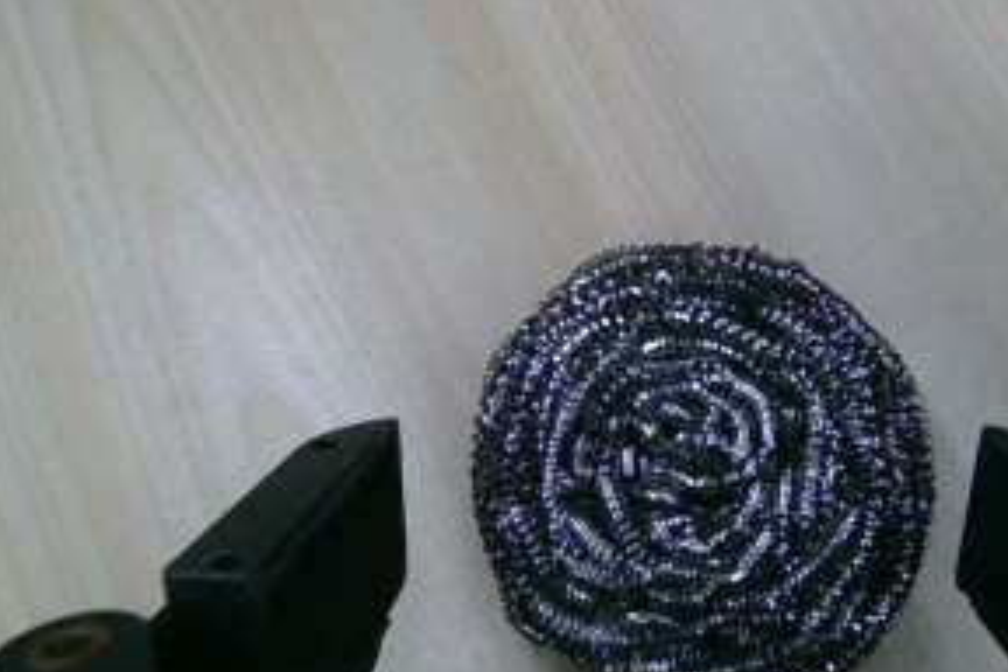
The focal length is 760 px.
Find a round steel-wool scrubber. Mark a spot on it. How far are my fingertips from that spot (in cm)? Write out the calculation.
Where the fingertips would meet: pixel (667, 449), depth ≈ 11.2 cm
Round steel-wool scrubber: pixel (705, 463), depth ≈ 9.0 cm
Forward = object depth − fingertip depth = 9.0 − 11.2 = -2.2 cm
Right of the fingertips ≈ 0.3 cm
Down from the fingertips ≈ 0.0 cm
Total distance = √(forward² + right² + down²) = √((-2.2)² + 0.3² + 0.0²) = 2.2 cm
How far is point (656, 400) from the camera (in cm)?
9.2
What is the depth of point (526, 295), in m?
0.131
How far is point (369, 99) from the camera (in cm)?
13.7
